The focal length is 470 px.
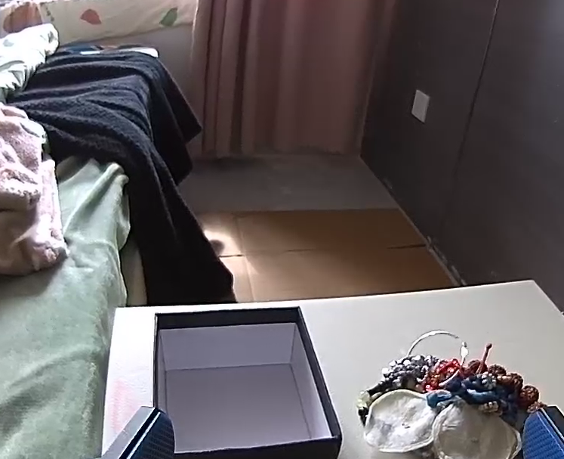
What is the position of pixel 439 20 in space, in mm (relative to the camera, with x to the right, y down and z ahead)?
(445, -636, 1237)

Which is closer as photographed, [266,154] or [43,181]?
[43,181]

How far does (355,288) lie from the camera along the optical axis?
3.726 ft

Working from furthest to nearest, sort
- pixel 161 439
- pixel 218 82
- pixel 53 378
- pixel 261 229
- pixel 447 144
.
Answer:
pixel 218 82, pixel 261 229, pixel 447 144, pixel 53 378, pixel 161 439

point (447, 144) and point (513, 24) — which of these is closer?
point (513, 24)

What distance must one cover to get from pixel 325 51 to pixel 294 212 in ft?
1.941

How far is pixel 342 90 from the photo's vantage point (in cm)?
162.9

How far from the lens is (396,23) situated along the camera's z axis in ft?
4.893

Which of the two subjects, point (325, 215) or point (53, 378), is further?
point (325, 215)

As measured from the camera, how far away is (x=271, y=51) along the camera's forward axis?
152.4 cm

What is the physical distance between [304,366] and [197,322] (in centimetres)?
7.8

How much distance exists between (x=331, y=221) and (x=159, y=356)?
115.4 centimetres

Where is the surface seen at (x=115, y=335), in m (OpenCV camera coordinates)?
(-0.138, 0.082, 0.357)

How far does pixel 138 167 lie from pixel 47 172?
0.563ft

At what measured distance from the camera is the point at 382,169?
164.9cm

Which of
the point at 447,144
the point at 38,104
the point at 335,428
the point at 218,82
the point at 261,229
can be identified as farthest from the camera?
the point at 218,82

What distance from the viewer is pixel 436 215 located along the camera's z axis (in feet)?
4.261

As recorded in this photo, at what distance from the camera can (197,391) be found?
0.313 meters

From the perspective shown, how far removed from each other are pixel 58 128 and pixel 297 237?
0.804m

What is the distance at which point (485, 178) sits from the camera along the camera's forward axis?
1057mm

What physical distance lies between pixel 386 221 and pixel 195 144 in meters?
0.717

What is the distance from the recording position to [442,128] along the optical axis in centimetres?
125.1

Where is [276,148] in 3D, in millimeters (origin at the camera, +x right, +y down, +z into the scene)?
(-23, -302, 1725)
